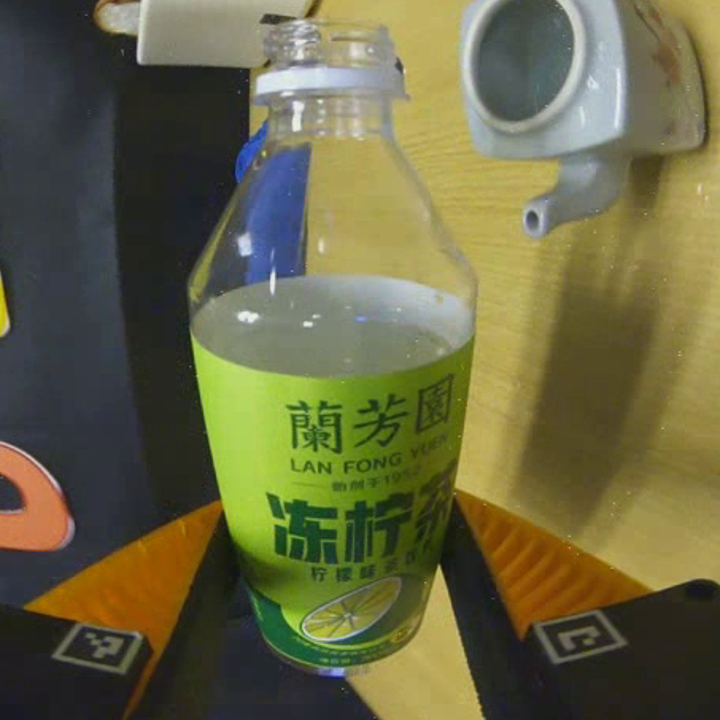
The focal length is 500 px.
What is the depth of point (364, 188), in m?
0.085
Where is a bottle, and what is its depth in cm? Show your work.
Pixel: (332, 286)
Edges: (193, 347), (471, 347)
Size in pixels = 471 - 193 = 278 px
Physical size ≈ 4.9 cm
Depth = focal length · physical size / size in pixels = 500 · 4.9 / 278 = 8.8 cm
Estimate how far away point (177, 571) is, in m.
0.093
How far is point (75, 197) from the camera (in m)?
0.509
